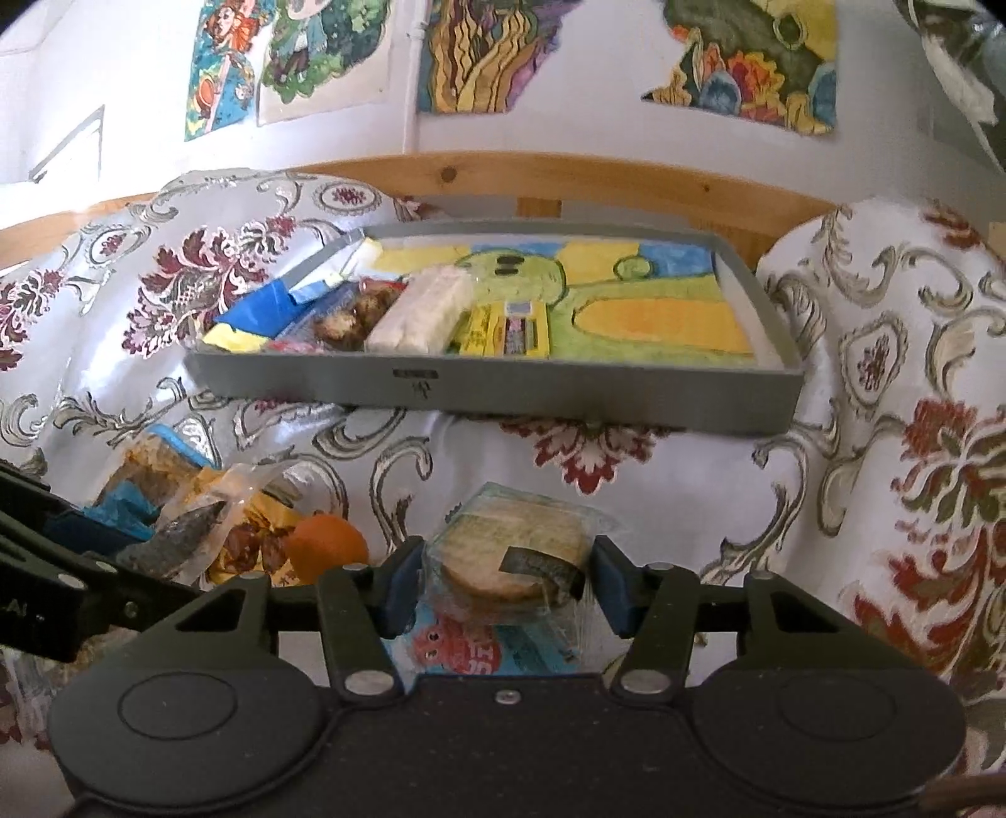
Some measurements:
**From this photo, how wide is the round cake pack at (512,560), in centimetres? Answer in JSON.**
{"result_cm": 5}

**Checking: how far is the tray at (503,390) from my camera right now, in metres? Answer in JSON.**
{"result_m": 0.22}

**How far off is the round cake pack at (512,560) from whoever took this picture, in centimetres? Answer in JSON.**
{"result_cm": 13}

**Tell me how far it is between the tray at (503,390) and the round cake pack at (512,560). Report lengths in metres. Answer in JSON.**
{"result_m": 0.10}

